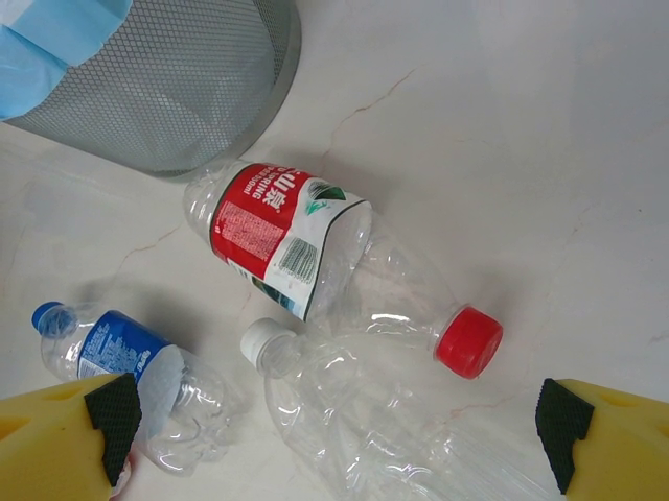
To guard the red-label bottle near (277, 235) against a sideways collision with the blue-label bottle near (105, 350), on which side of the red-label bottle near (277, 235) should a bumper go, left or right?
Left
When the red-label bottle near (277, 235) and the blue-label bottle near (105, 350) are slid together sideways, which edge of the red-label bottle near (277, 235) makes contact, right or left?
Left
